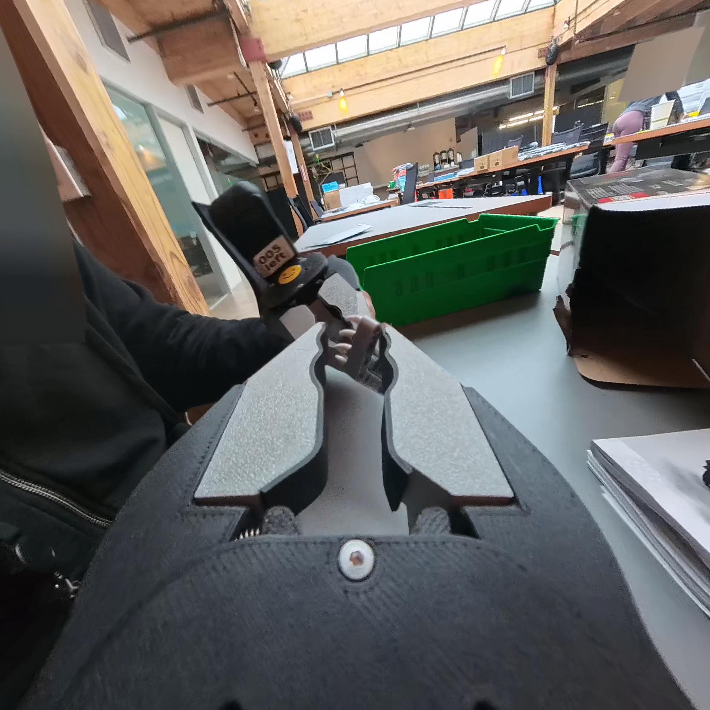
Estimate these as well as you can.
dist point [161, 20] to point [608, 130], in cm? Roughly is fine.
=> 572 cm
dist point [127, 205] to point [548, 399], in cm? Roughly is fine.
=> 104 cm
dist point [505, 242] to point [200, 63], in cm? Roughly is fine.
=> 566 cm
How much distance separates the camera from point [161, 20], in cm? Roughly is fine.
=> 365 cm
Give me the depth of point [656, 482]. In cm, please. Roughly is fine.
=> 16 cm
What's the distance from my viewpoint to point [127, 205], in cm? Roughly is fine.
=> 80 cm
